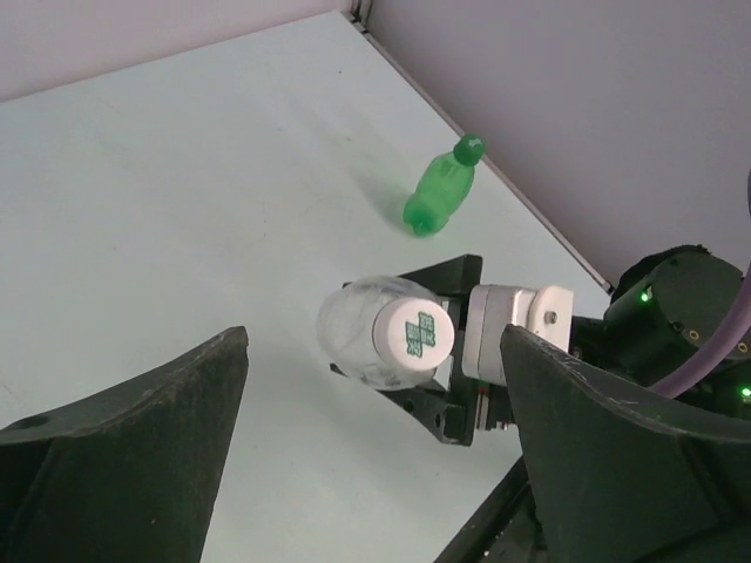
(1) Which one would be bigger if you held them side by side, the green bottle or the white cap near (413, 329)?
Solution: The green bottle
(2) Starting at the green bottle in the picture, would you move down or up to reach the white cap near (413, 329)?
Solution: Down
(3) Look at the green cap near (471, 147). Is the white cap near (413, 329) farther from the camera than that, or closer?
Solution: Closer
